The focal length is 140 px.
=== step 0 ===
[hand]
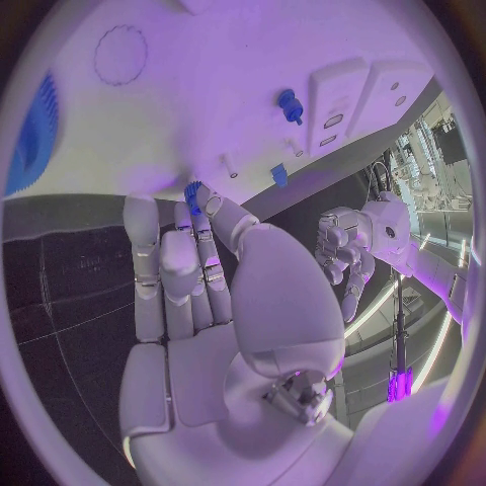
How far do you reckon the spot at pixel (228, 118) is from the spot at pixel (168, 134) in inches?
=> Approximately 1.7 inches.
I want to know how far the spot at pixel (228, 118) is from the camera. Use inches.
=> Approximately 3.3 inches.
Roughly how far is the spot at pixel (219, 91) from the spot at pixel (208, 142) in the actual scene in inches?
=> Approximately 1.6 inches.
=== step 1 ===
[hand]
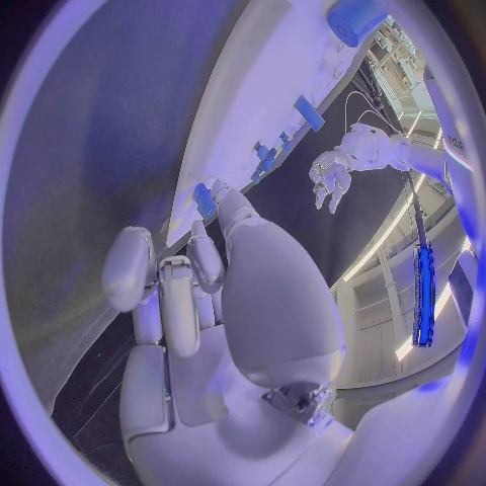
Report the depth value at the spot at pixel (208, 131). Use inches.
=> Approximately 2.8 inches.
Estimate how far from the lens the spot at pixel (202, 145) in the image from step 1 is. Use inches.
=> Approximately 3.1 inches.
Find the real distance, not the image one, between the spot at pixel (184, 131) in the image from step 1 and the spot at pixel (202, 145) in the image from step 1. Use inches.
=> Approximately 0.5 inches.
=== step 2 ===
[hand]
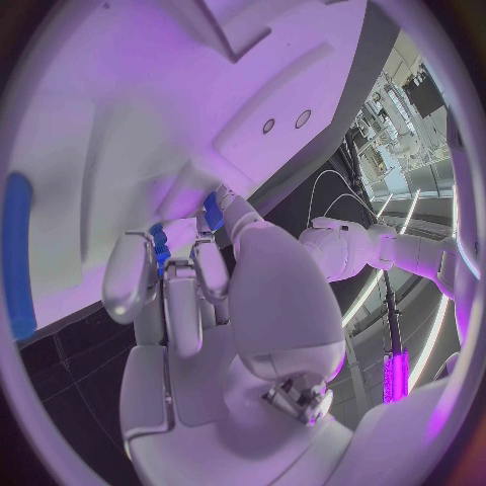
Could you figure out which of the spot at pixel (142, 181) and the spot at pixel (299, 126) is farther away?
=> The spot at pixel (299, 126).
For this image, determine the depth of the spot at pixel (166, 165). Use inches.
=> Approximately 3.0 inches.
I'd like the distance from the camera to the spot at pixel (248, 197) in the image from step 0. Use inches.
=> Approximately 10.5 inches.
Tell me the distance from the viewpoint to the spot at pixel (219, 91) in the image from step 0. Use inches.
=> Approximately 2.4 inches.
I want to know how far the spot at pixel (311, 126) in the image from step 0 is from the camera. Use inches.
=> Approximately 4.4 inches.
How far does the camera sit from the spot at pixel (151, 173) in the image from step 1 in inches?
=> Approximately 2.9 inches.
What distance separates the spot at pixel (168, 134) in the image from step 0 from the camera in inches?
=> Approximately 2.9 inches.
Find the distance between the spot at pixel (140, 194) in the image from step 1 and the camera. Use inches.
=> Approximately 3.0 inches.
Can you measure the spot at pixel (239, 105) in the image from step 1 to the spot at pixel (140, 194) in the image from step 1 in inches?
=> Approximately 3.1 inches.
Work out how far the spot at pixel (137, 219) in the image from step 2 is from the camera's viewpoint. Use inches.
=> Approximately 3.7 inches.
